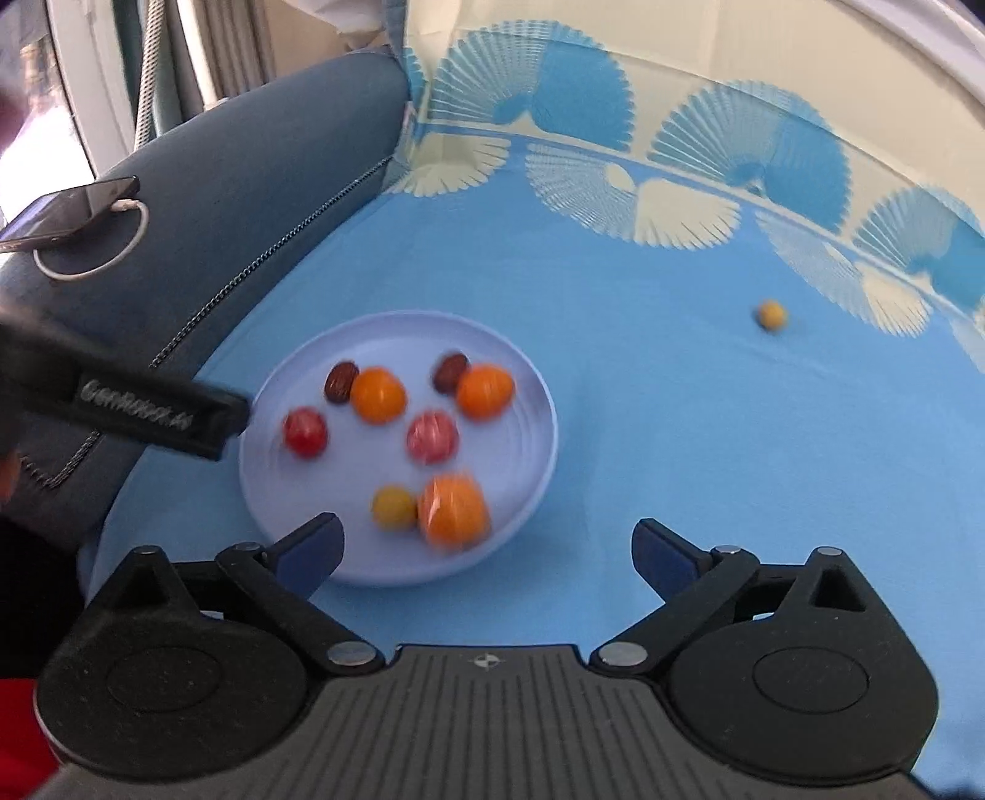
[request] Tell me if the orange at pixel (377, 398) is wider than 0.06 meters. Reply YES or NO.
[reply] NO
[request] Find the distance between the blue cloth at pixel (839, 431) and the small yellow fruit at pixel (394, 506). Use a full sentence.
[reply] The straight-line distance between the blue cloth at pixel (839, 431) and the small yellow fruit at pixel (394, 506) is 0.345 meters.
